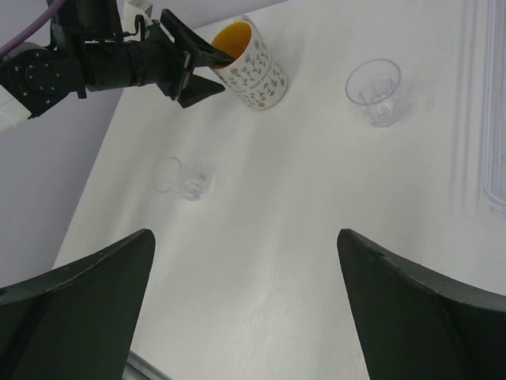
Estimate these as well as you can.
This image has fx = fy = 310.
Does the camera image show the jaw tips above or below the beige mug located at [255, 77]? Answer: In the camera image, the jaw tips are below the beige mug located at [255, 77].
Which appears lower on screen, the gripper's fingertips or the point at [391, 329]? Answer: The point at [391, 329] is lower in the camera image.
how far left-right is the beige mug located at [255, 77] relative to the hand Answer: Something like 0.9 centimetres right.
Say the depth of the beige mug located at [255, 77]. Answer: It's 47.0 centimetres away.
